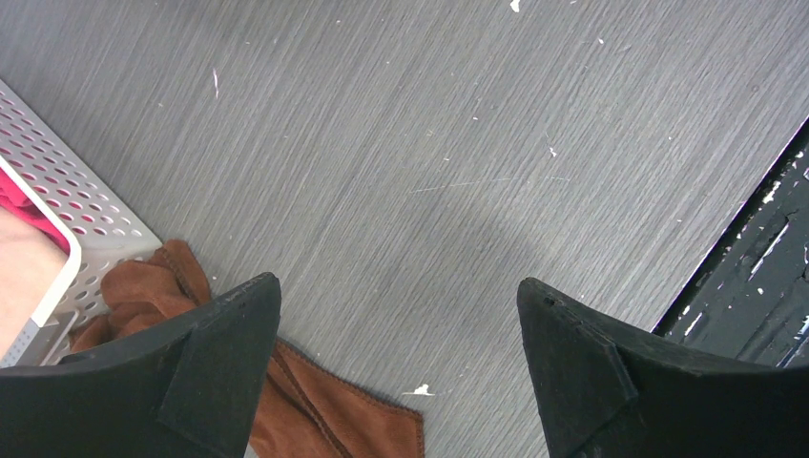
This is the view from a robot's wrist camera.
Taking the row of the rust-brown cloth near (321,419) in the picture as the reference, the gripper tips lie above it.
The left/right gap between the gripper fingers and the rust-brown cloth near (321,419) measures 5.7 centimetres to the left.
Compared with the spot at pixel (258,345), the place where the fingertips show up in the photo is higher.
